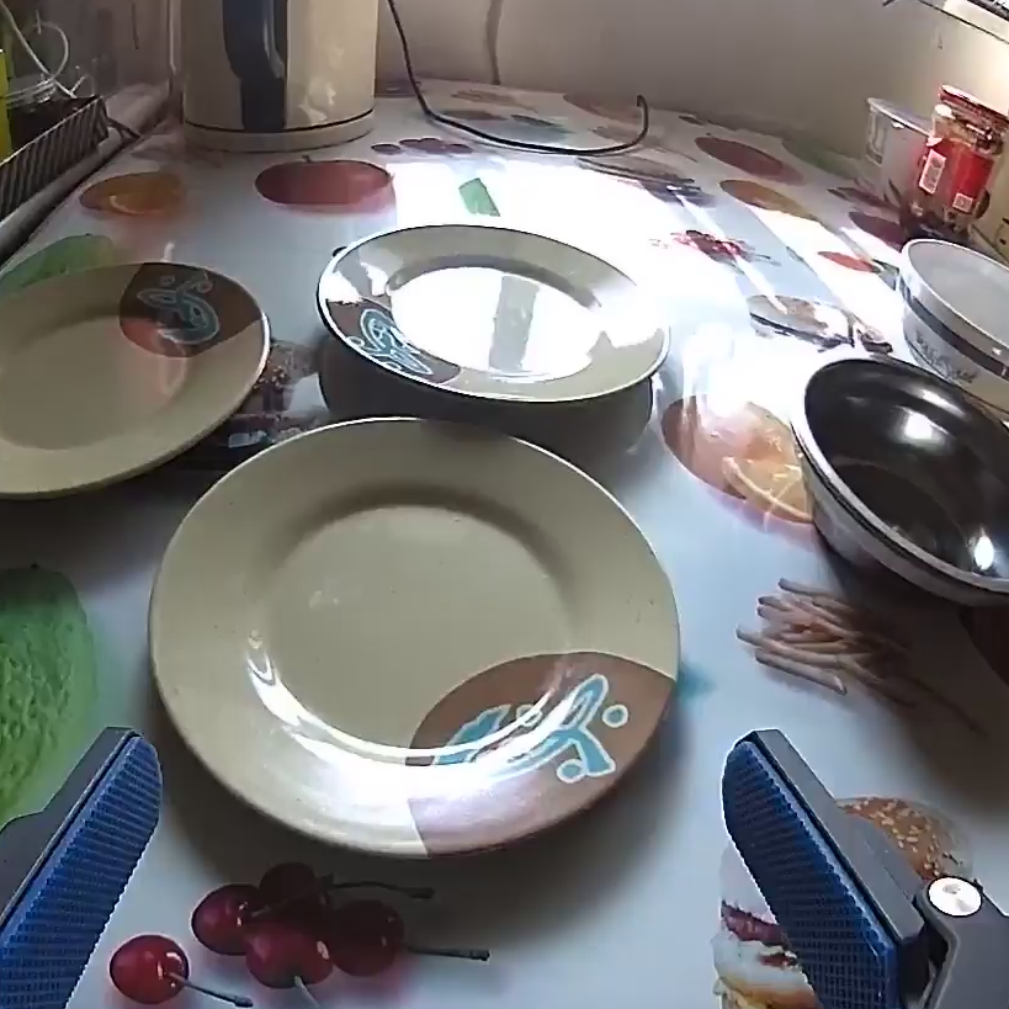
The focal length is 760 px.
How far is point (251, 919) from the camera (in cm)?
15.9
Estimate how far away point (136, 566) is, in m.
0.227
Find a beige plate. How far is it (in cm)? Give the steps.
Location: (415, 636)
Edge pixels: (150, 637), (678, 637)
Size in pixels = 678 − 150 = 528 px
Real size ≈ 14.6 cm
Depth = focal length × real size / size in pixels = 760 × 14.6 / 528 = 21.0 cm
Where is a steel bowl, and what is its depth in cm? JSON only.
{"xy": [922, 486], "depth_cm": 27.0}
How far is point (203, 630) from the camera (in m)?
0.201
